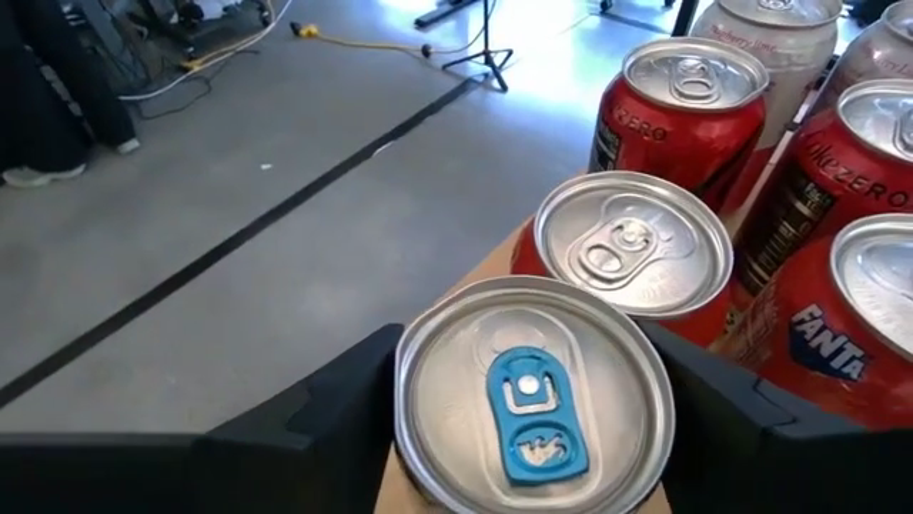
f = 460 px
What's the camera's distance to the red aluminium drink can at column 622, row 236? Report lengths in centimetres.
12.9 cm

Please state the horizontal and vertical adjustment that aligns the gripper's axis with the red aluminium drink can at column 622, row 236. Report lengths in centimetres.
right: 3.5 cm / up: 1.8 cm

